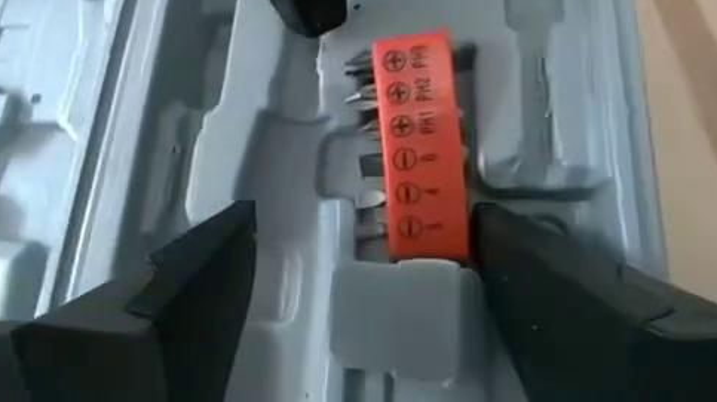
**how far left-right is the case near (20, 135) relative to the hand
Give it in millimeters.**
114 mm to the left

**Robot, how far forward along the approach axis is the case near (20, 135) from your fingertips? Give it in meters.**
0.058 m

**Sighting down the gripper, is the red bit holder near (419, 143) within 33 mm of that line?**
yes

